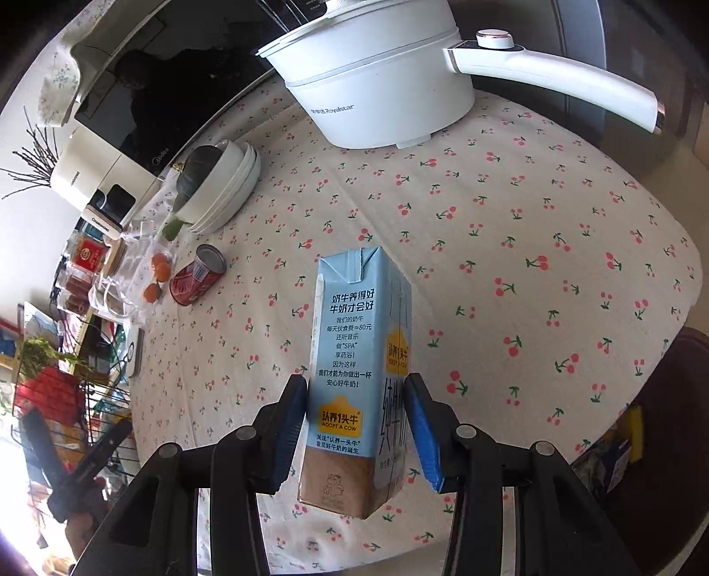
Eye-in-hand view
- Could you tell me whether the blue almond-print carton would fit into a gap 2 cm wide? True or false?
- False
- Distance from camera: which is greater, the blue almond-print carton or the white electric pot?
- The white electric pot
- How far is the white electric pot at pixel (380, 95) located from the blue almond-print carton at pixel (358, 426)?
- ~27.3 cm
